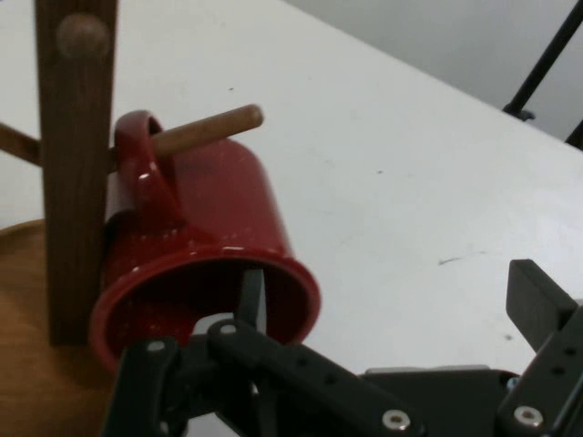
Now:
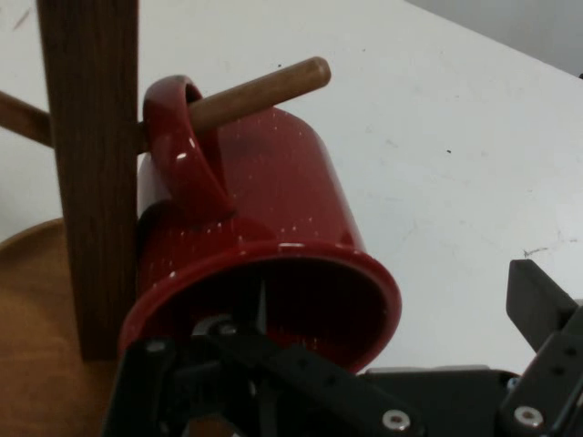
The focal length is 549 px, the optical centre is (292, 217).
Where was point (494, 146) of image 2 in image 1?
[419, 167]
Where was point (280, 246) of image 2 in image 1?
[223, 249]
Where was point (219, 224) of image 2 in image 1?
[174, 230]
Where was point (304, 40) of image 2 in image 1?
[257, 65]
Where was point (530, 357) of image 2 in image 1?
[435, 348]
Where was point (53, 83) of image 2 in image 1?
[46, 120]
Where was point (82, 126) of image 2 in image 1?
[66, 152]
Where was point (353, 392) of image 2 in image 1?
on the gripper
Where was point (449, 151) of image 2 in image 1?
[380, 172]
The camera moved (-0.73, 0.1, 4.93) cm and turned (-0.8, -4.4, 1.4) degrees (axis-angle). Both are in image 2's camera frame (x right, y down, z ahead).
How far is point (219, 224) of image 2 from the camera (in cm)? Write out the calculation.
Same point in image 1: (174, 230)
Lens distortion: small
Corrected for the turn = (174, 230) rotated by (0.8, 4.4, -1.4) degrees = (218, 225)
Shift in x = 218 - 219 = -1 px, too small to triangulate
Depth ≈ 17.4 cm
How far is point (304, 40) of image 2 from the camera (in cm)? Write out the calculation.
Same point in image 1: (257, 65)
Lens distortion: small
Corrected for the turn = (257, 65) rotated by (0.8, 4.4, -1.4) degrees = (295, 57)
Shift in y = 57 - 40 = 17 px
Pixels from centre = 57 - 217 = -160 px
Depth = (focal length · move down - pixels from centre · move ahead) / shift = (549 · 0.1 - (-160) · 4.93) / 17 = (54.9 - (-788.8)) / 17 = 843.7 / 17 = 49.6 cm
